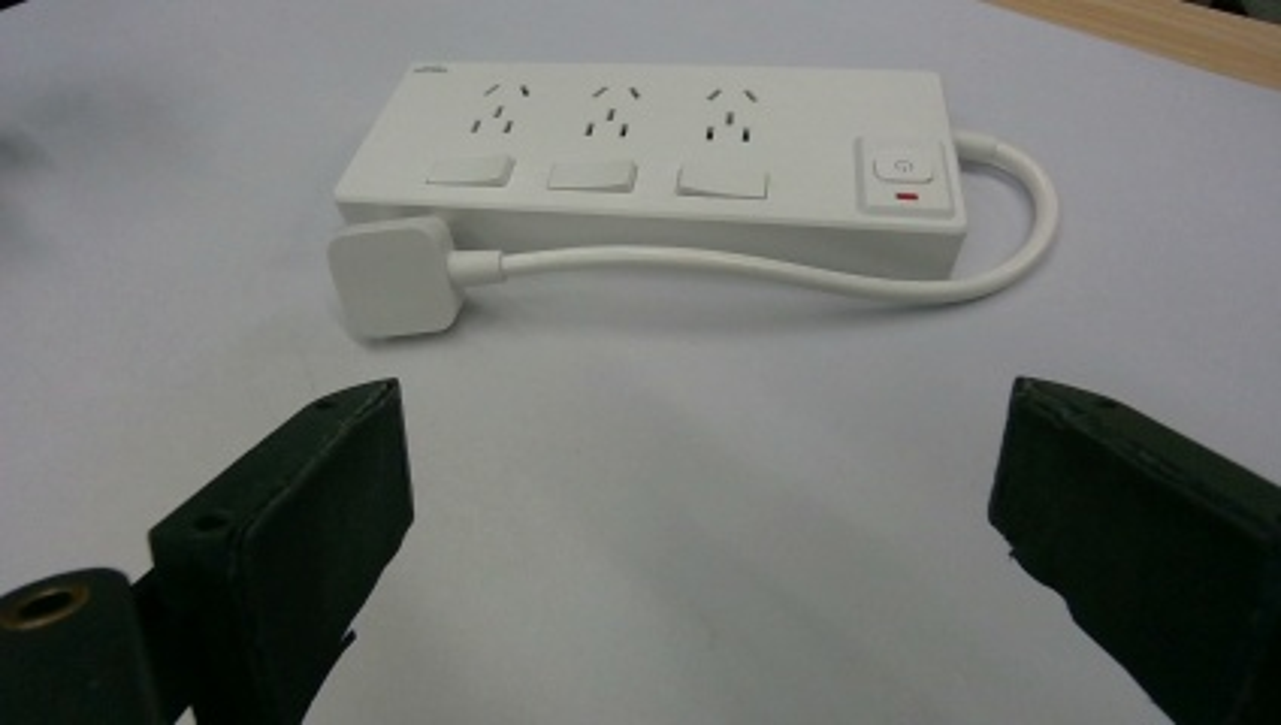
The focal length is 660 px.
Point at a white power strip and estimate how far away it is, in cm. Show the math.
Position in the image: (759, 173)
Opposite edges: (339, 204), (1035, 161)
Span in the image = sqrt((1035 - 339)^2 + (204 - 161)^2) = 697 px
Physical span: about 25.0 cm
Distance from the camera = focal length * physical span / span in the image = 660 * 25.0 / 697 = 23.7 cm
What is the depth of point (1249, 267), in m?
0.214
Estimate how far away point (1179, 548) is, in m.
0.068
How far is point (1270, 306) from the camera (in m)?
0.205
